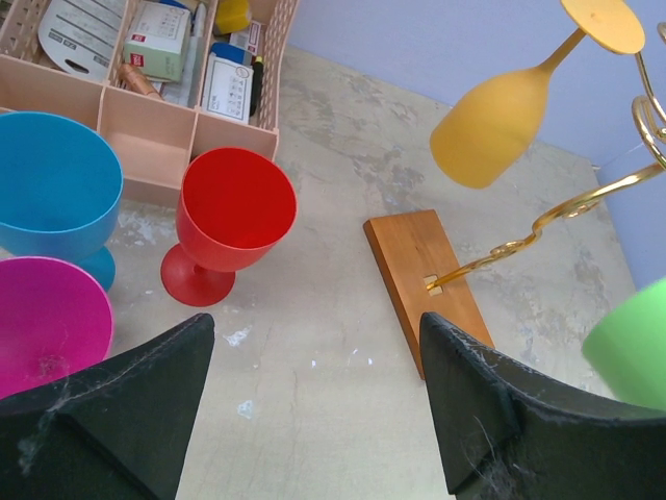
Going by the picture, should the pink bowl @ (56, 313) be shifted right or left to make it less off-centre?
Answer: right
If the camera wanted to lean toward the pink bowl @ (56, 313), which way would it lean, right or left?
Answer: left
